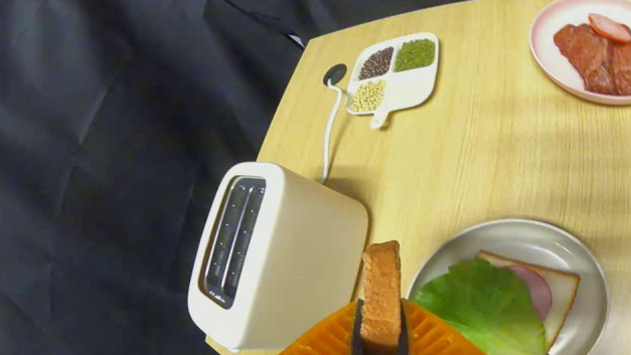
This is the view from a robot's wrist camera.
Less than 50 centimeters from the camera: is that where the leafy greens at (x=487, y=304) is?
(1) No (2) Yes
2
Please report the distance between the lens and the white toaster at (x=276, y=253).
(1) 40.5 centimeters (2) 19.9 centimeters (3) 57.7 centimeters (4) 28.4 centimeters
4
I want to know how far the silver plate at (x=585, y=270) is from the camera.
(1) 9.9 centimeters (2) 20.7 centimeters
2
Which one is more in the foreground, the spot at pixel (x=490, y=287) or the spot at pixel (x=207, y=175)?
(1) the spot at pixel (x=490, y=287) (2) the spot at pixel (x=207, y=175)
1
Pick the farther one: the spot at pixel (x=460, y=141) or the spot at pixel (x=333, y=127).
(1) the spot at pixel (x=460, y=141) (2) the spot at pixel (x=333, y=127)
2
In terms of distance from the camera, by what margin does the spot at pixel (x=143, y=216) exceed the spot at pixel (x=461, y=262)?
(1) 189.4 centimeters (2) 103.3 centimeters (3) 347.1 centimeters (4) 56.4 centimeters
4
Need depth of the spot at pixel (x=328, y=216) from the camera.
(1) 33.3 centimeters (2) 68.5 centimeters (3) 140.8 centimeters
1
how far away is the leafy greens at (x=487, y=304) from the silver plate at (x=585, y=270)
(1) 9.8 centimeters (2) 41.1 centimeters (3) 20.1 centimeters (4) 4.8 centimeters
1
